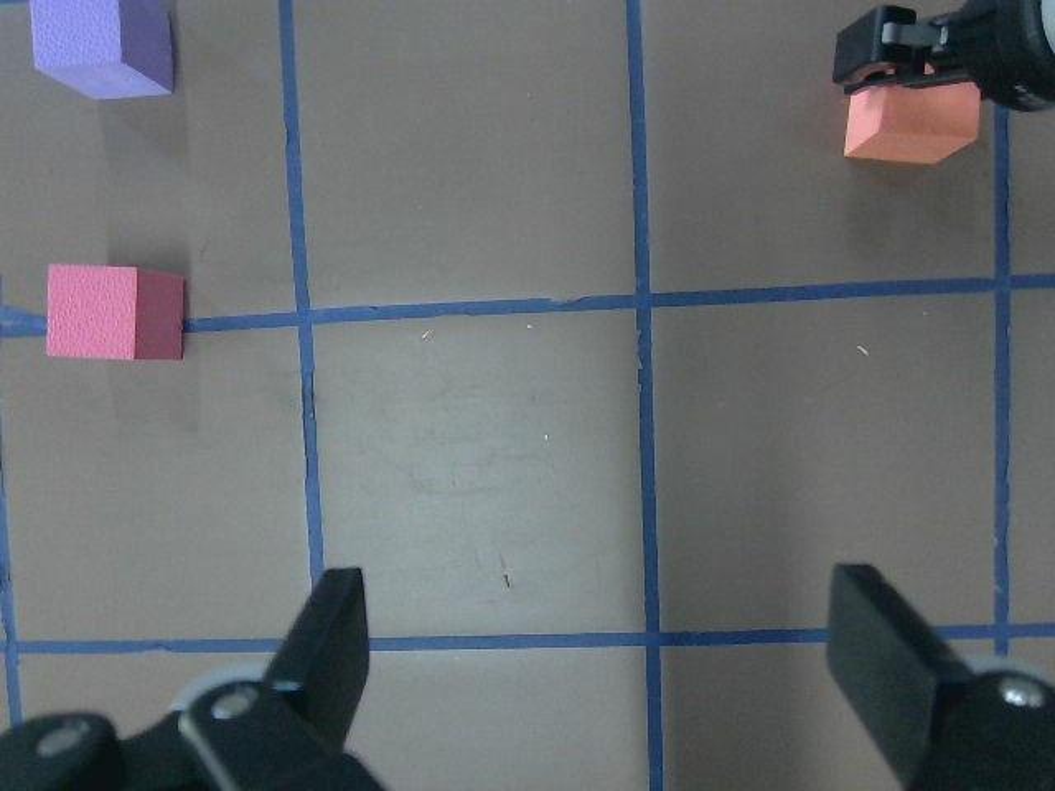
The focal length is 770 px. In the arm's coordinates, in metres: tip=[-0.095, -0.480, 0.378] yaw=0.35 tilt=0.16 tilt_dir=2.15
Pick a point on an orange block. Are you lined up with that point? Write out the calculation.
Orange block: pixel (899, 124)
Spot straight below the gripper: (592, 423)
Gap right in the image ≈ 0.182 m
Gap up in the image ≈ 0.181 m
Image right, in the arm's axes = (cos(yaw), sin(yaw)) = (cos(0.35), sin(0.35)) = (0.939, 0.343)
Image up, in the arm's axes = (-sin(yaw), cos(yaw)) = (-0.343, 0.939)
Move = gap right × image right + gap up × image up = 0.182 × (0.939, 0.343) + 0.181 × (-0.343, 0.939) = (0.109, 0.232) m
Goal = tip + move = (-0.095, -0.480) + (0.109, 0.232) = (0.014, -0.248) m
Length of the move = √(0.109² + 0.232²) = 0.256 m
Lined up (within 0.02 m)? 0.256 ≥ 0.02, so no
